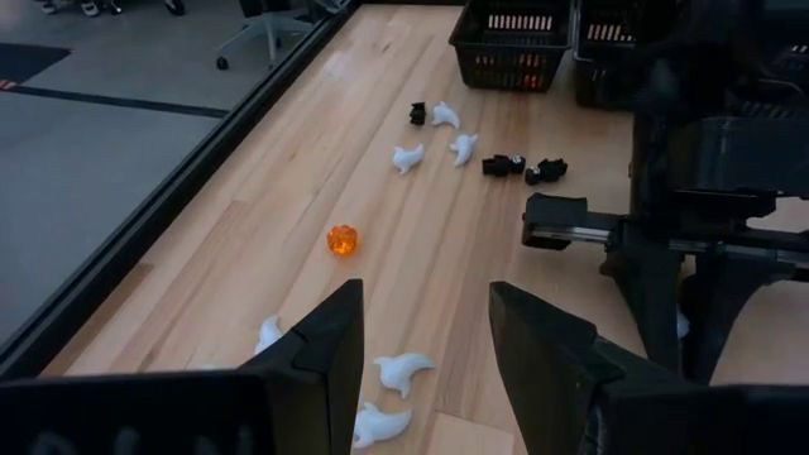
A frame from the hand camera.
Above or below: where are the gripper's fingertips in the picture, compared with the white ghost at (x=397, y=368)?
The gripper's fingertips appear above the white ghost at (x=397, y=368) in the picture.
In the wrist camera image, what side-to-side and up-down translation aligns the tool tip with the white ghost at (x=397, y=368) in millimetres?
That's 16 mm to the left and 101 mm down.
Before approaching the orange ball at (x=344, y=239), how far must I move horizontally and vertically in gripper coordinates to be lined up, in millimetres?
Aligning the claw with the orange ball at (x=344, y=239) in the end effector's frame takes 57 mm to the left and 52 mm down.
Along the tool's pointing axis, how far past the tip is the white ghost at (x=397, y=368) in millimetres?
Around 100 mm forward.
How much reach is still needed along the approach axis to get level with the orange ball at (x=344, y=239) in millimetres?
Estimated 183 mm.
